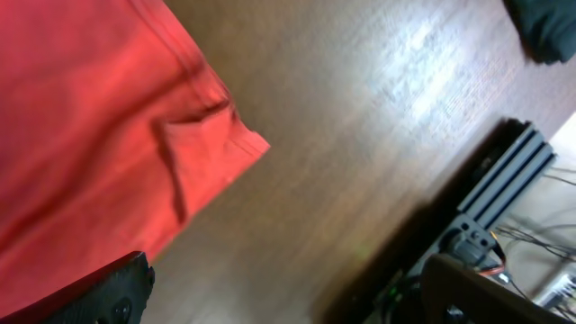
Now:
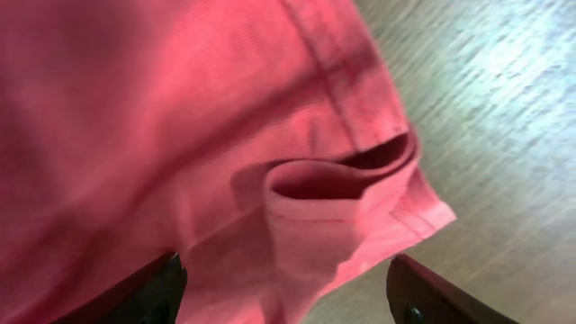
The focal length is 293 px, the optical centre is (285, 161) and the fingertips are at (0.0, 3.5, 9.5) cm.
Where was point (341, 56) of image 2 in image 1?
[192, 65]
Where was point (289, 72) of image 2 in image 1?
[171, 73]
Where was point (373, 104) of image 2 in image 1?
[207, 86]
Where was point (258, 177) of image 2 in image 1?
[161, 123]
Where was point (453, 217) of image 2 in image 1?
[268, 145]
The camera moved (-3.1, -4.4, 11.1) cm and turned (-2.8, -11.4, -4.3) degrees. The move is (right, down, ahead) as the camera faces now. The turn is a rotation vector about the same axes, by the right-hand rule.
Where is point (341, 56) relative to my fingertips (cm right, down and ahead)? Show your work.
Match in image 1: (192, 65)
Lens distortion: small
Without the rotation = (192, 65) rotated by (2.8, 11.4, 4.3) degrees = (260, 49)
Shift in x = 260 - 341 = -81 px
Pixels from centre = 260 - 285 = -25 px
Depth = (focal length × move right - pixels from centre × move ahead) / shift = (293 × (-3.1) - (-25) × 11.1) / (-81) = (-908.3 - (-277.5)) / (-81) = -630.8 / (-81) = 7.8 cm
Right of the camera = (x - centre x) × depth / focal length = (341 - 285) × 7.8 / 293 = 1.5 cm
Down from the camera = (y - centre y) × depth / focal length = (56 - 161) × 7.8 / 293 = -2.8 cm
Offset = (right, down, depth) - fingertips = (1.5, -2.8, 7.8) - (0.0, 3.5, 9.5) = (1.5, -6.3, -1.7) cm
Would the fingertips close on that exact spot? no
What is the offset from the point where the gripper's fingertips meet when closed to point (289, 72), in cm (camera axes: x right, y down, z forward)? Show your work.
Match in image 1: (171, 73)
Lens distortion: small
Without the rotation = (171, 73) rotated by (2.8, 11.4, 4.3) degrees = (240, 56)
Shift in x = 240 - 289 = -49 px
Pixels from centre = 240 - 285 = -45 px
Depth = (focal length × move right - pixels from centre × move ahead) / shift = (293 × (-3.1) - (-45) × 11.1) / (-49) = (-908.3 - (-499.5)) / (-49) = -408.8 / (-49) = 8.3 cm
Right of the camera = (x - centre x) × depth / focal length = (289 - 285) × 8.3 / 293 = 0.1 cm
Down from the camera = (y - centre y) × depth / focal length = (72 - 161) × 8.3 / 293 = -2.5 cm
Offset = (right, down, depth) - fingertips = (0.1, -2.5, 8.3) - (0.0, 3.5, 9.5) = (0.1, -6.0, -1.2) cm
Would the fingertips close on that exact spot? no
